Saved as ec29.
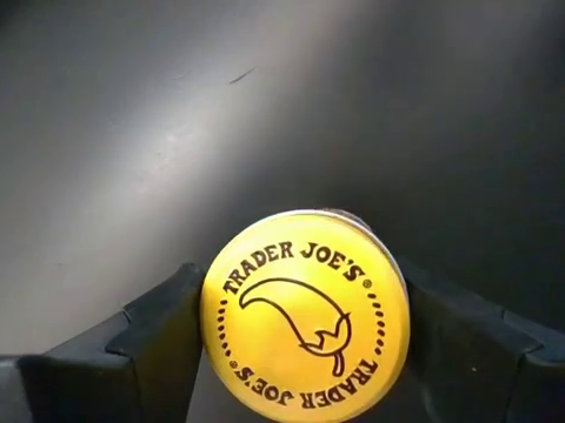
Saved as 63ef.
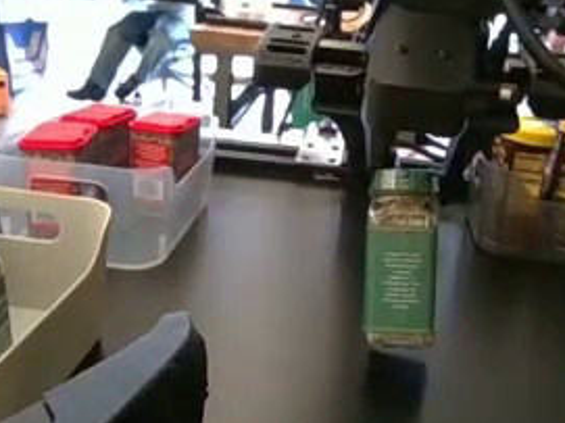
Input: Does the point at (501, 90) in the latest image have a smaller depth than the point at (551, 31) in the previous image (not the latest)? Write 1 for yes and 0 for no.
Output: 0
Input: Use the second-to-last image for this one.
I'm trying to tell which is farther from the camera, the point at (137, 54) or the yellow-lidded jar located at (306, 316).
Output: The point at (137, 54).
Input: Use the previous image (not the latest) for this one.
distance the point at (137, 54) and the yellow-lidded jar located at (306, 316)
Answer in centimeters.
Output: 16.3 centimeters.
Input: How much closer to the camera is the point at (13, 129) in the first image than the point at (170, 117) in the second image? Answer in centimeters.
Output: 43.3 centimeters.
